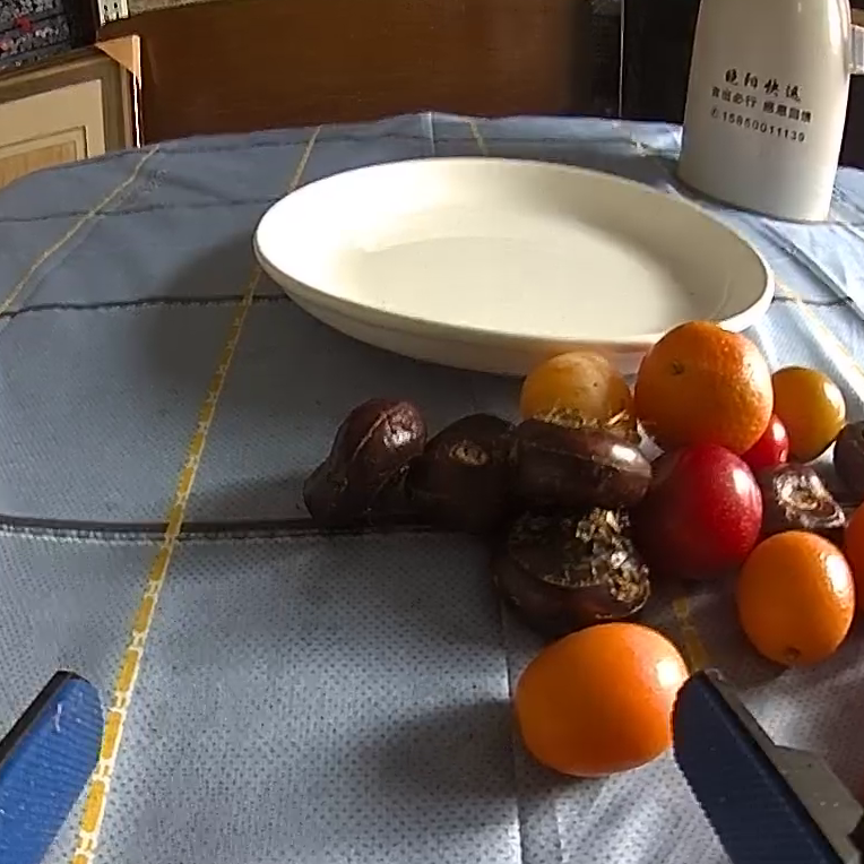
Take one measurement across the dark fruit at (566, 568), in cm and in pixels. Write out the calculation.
Actual size ≈ 3.9 cm
Edge pixels: (496, 587), (636, 550)
Size in the image = √((636 - 496)² + (587 - 550)²) = 145 px
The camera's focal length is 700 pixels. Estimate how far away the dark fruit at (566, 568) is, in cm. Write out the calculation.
Depth = focal length × actual size / size in the image = 700 × 3.9 / 145 = 18.8 cm
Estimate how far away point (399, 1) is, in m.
1.001
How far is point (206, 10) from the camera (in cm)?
99.3
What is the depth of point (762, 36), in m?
0.383
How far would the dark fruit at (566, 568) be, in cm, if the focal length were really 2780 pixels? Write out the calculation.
Depth = focal length × actual size / size in the image = 2780 × 3.9 / 145 = 74.8 cm
